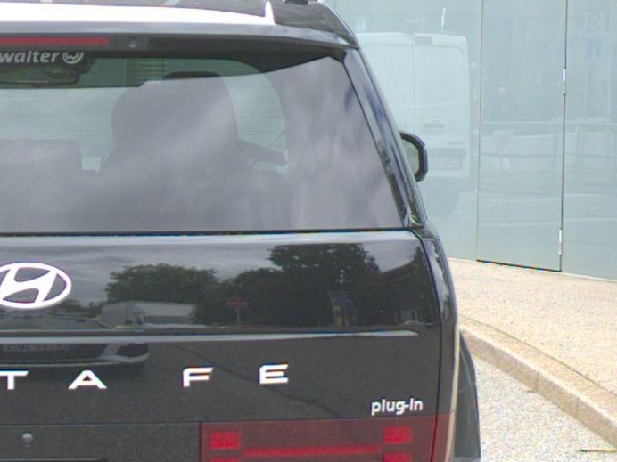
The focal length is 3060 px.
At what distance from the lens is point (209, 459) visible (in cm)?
566

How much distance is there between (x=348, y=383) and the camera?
18.7ft

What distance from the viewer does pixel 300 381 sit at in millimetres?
5628

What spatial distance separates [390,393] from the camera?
18.8 ft

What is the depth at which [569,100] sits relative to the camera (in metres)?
22.4

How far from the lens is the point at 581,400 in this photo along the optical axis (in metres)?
13.2

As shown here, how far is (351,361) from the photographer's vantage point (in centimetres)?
556
